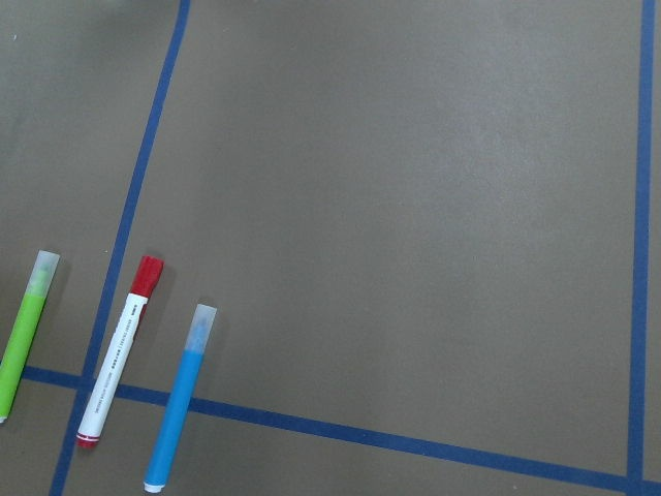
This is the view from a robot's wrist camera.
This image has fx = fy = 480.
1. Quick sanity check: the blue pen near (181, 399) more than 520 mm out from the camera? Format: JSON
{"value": false}
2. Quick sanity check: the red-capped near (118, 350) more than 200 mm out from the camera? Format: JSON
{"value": true}
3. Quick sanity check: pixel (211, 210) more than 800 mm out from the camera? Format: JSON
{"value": false}
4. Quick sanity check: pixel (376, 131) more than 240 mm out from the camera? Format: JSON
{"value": true}
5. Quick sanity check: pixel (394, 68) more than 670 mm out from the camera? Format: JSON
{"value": false}
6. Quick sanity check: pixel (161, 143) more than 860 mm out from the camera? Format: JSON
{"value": false}
